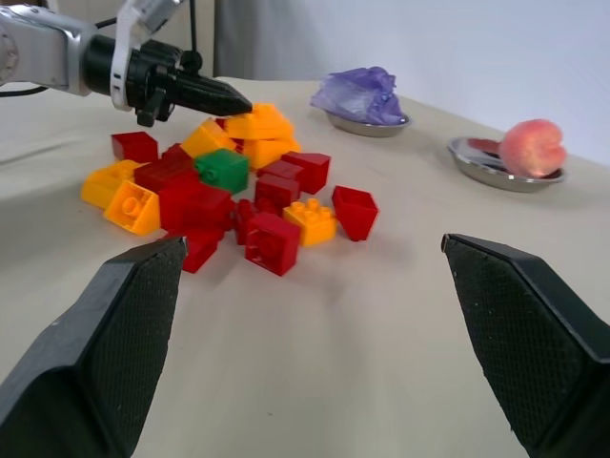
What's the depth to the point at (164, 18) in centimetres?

Around 31.4 centimeters

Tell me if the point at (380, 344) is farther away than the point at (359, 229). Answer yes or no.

No

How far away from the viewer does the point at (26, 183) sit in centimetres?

Around 30.6 centimeters

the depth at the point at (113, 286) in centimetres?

Around 6.9 centimeters

